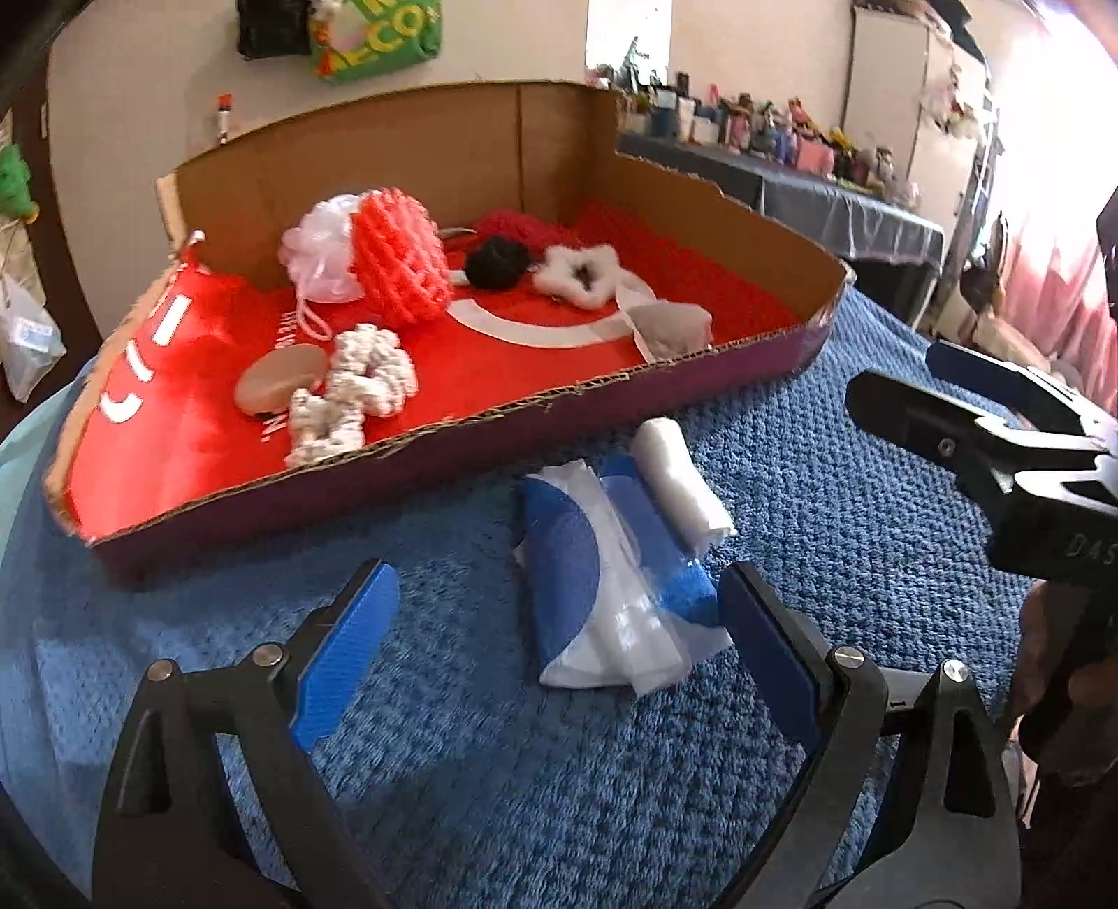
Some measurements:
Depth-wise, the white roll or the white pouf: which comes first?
The white roll, by the look of it.
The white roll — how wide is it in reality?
17 mm
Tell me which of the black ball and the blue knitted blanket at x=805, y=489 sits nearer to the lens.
The blue knitted blanket sits closer.
